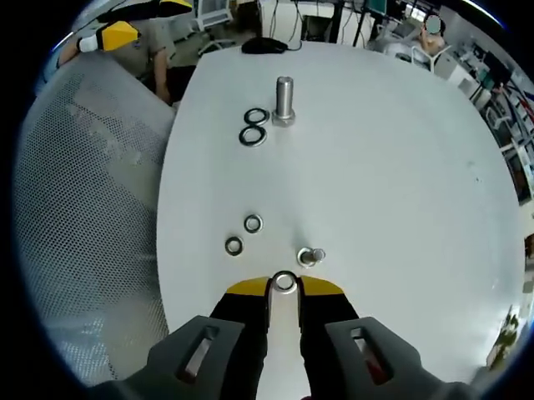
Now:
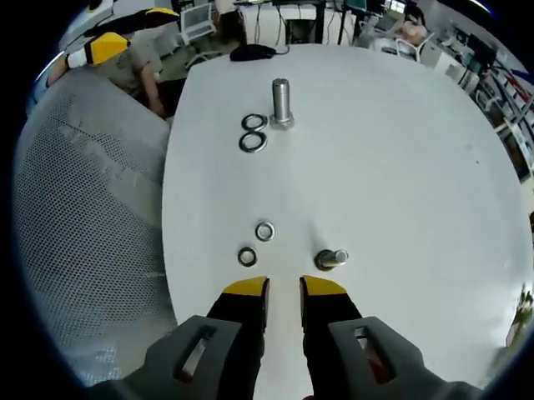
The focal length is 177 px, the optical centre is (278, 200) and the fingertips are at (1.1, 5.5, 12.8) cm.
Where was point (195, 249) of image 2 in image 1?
[186, 235]
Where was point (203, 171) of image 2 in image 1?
[201, 160]
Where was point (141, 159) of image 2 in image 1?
[143, 142]
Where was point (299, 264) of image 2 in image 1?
[282, 258]
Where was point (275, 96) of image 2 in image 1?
[279, 93]
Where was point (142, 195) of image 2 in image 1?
[141, 177]
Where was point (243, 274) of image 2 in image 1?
[230, 263]
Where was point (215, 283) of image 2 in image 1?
[202, 269]
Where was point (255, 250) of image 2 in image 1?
[242, 241]
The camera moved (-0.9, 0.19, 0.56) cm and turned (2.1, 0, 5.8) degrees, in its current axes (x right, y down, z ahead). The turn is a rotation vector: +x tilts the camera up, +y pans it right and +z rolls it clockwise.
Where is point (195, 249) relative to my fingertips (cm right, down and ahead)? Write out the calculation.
In image 1: (186, 235)
Lens distortion: too large to triangulate
Depth by eye ≈ 16.5 cm
Right of the camera ≈ -8.6 cm
Down from the camera ≈ 5.2 cm
From the fingertips = (right, down, depth) − fingertips = (-8.6, 5.2, 16.5) − (1.1, 5.5, 12.8) = (-9.7, -0.3, 3.7) cm
Between the fingers? no
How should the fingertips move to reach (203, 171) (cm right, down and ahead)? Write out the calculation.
In image 1: (201, 160)
Lens distortion: small
With the camera's turn undone = (201, 160) rotated by (-2.1, 0, -5.8) degrees = (198, 175)
Parallax in x = 198 − 203 = -5 px, too small to triangulate
Depth by eye ≈ 20.1 cm
Right of the camera ≈ -9.2 cm
Down from the camera ≈ -3.5 cm
From the fingertips = (right, down, depth) − fingertips = (-9.2, -3.5, 20.1) − (1.1, 5.5, 12.8) = (-10.3, -9.0, 7.3) cm
Between the fingers? no
